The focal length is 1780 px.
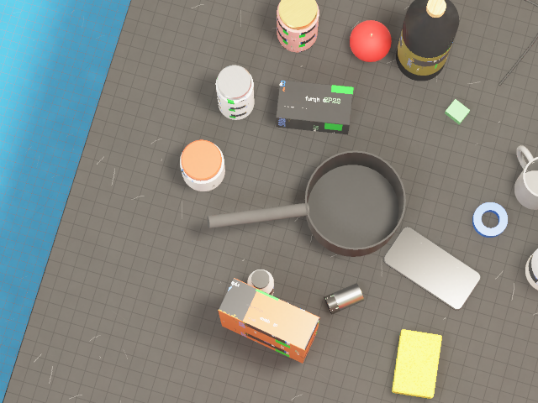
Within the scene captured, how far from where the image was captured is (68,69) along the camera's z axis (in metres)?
3.811

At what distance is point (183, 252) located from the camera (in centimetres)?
307.2

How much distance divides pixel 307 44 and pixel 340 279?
1.355 feet

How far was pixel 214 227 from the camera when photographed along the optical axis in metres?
2.962

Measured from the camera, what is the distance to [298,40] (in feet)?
10.027

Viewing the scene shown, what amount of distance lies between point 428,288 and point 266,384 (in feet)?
1.060

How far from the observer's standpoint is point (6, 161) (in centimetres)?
377.5

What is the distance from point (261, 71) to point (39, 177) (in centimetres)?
81.3

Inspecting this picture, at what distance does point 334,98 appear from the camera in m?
3.044

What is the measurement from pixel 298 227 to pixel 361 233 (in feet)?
0.355

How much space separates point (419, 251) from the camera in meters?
3.063

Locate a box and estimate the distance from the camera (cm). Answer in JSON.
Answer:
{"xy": [313, 107], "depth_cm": 304.1}

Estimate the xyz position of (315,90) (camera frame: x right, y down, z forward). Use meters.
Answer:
(0.080, -0.191, 3.047)

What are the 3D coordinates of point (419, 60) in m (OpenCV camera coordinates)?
(0.254, -0.239, 2.993)

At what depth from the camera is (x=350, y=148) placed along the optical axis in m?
3.105
